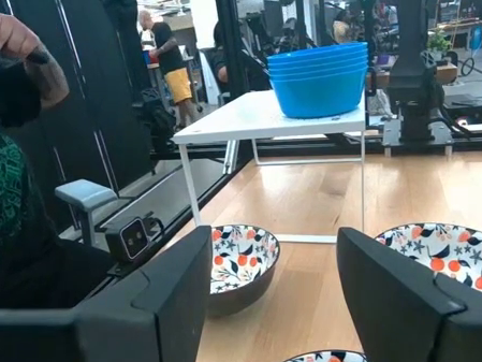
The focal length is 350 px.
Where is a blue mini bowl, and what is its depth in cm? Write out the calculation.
Position in the image: (322, 96)
Endpoints: (278, 101), (362, 90)
Apparent size = sqrt((362 - 278)^2 + (101 - 90)^2) = 85 px
Actual size ≈ 10.4 cm
Distance = focal length * actual size / apparent size = 350 * 10.4 / 85 = 42.8 cm
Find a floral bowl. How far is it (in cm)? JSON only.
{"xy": [463, 254], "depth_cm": 32.6}
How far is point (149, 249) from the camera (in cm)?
48.9
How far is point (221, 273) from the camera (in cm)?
39.3
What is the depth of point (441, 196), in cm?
52.7
